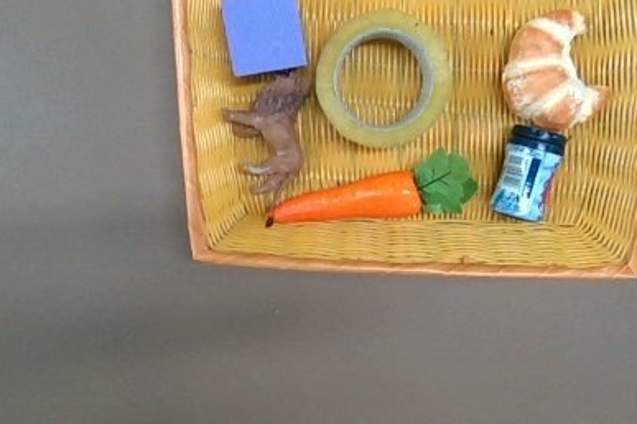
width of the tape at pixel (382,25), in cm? Best guess: 11.3 cm.
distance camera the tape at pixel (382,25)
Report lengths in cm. 52.7 cm or so.
